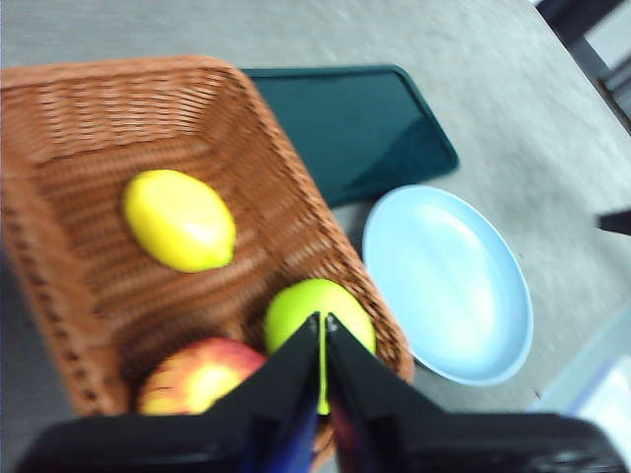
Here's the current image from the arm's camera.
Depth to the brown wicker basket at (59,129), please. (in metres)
0.306 metres
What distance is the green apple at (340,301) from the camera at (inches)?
11.4 inches
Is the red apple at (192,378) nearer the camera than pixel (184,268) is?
yes
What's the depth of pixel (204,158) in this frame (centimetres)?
37.3 centimetres
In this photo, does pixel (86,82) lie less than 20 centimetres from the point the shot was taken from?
no
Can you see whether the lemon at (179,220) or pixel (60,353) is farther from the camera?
the lemon at (179,220)
